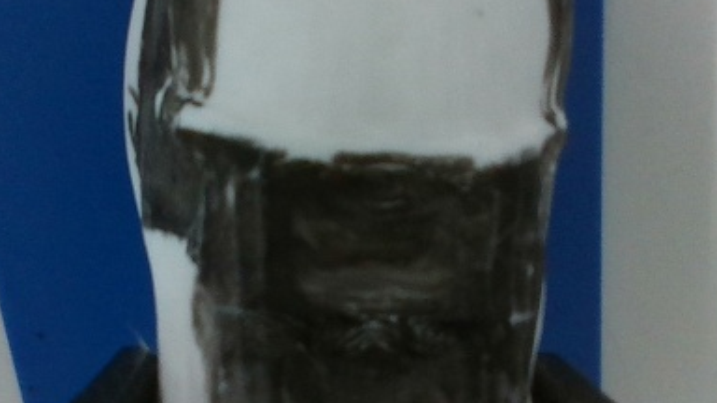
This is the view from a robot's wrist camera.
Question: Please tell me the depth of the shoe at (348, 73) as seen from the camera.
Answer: 8.0 centimetres

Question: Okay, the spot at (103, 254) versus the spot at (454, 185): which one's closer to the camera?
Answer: the spot at (454, 185)

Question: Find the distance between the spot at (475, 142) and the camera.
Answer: 8.4 centimetres

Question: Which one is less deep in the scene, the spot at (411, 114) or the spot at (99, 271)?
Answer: the spot at (411, 114)

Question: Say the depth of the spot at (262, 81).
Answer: 8.0 centimetres

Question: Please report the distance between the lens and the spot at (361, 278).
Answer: 8.3 centimetres

